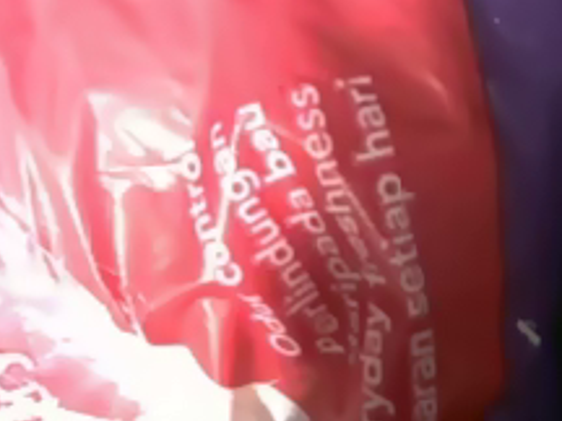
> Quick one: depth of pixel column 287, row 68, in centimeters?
roughly 6.8 cm
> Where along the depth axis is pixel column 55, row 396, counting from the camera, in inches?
roughly 3.2 in
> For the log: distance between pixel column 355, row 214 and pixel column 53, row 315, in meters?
roughly 0.029 m
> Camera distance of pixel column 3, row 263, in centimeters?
roughly 7.7 cm
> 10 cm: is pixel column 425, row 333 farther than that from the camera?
no
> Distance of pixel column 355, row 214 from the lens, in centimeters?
roughly 6.9 cm
